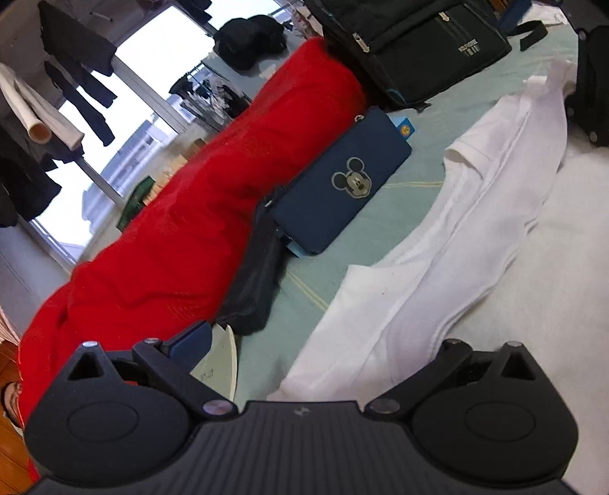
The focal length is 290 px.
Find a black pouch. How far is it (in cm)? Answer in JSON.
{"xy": [255, 282], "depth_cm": 32.4}
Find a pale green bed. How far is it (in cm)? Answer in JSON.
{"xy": [426, 133], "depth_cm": 33.1}
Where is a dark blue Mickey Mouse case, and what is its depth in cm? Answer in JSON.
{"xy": [343, 183], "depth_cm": 32.0}
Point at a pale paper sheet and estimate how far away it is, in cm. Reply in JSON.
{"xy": [217, 366], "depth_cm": 31.8}
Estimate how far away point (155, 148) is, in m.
1.97
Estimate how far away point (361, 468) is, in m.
0.04
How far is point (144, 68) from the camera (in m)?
1.73
